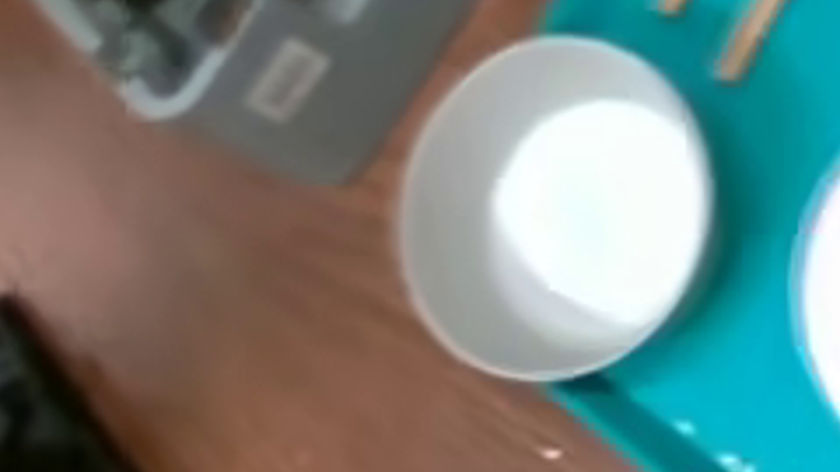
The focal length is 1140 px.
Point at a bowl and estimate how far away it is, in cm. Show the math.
Position in the image: (554, 208)
Opposite edges: (556, 40), (556, 379)
Size in pixels = 379 - 40 = 339 px
Actual size ~ 11.9 cm
Distance from the camera = focal length * actual size / size in pixels = 1140 * 11.9 / 339 = 40.0 cm
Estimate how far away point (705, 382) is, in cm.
38.8
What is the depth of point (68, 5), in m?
0.510
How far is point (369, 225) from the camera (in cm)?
50.1
